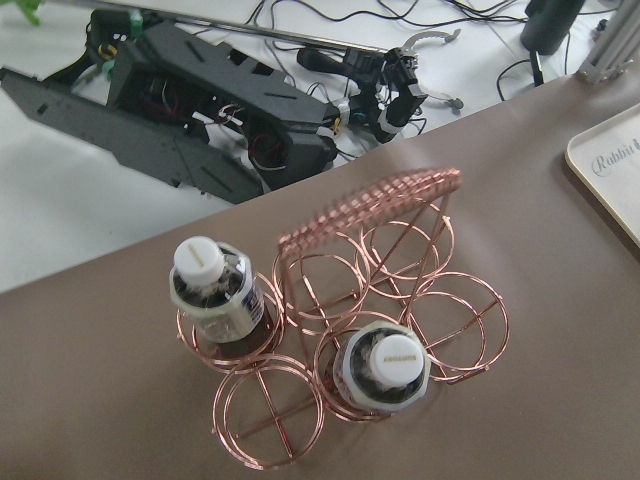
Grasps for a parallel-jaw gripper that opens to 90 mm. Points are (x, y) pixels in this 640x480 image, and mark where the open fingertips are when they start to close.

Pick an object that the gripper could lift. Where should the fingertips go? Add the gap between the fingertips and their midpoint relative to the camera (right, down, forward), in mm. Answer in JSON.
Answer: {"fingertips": [[331, 342], [441, 394]], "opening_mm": 78, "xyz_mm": [43, 83, 309]}

